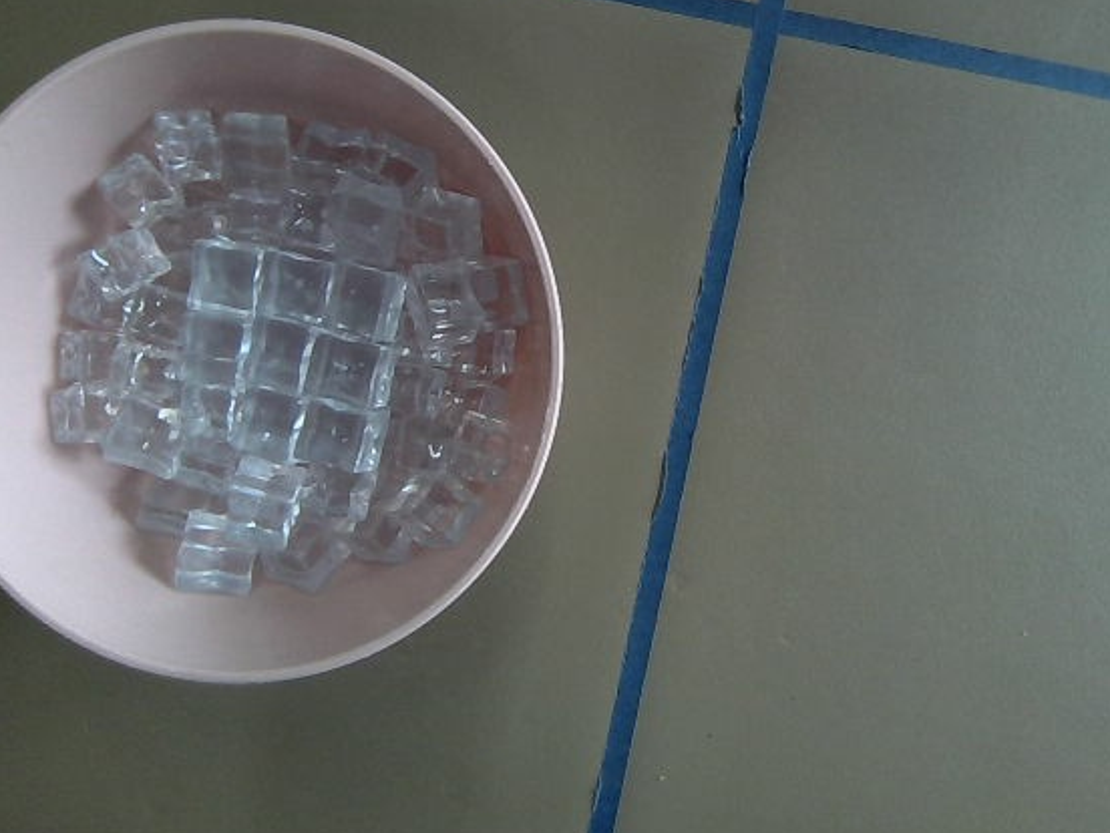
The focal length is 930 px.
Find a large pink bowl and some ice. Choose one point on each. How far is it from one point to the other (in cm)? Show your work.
Large pink bowl: pixel (71, 558), depth ≈ 31.2 cm
Ice: pixel (216, 554), depth ≈ 32.8 cm
Difference in the image plane ≈ 4.1 cm
Depth difference = 32.8 - 31.2 = 1.6 cm
Distance = √(difference in the image plane² + depth difference²) = √(4.1² + 1.6²) = 4.4 cm
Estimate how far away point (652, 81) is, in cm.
37.3
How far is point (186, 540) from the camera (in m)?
0.328
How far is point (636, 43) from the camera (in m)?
0.373
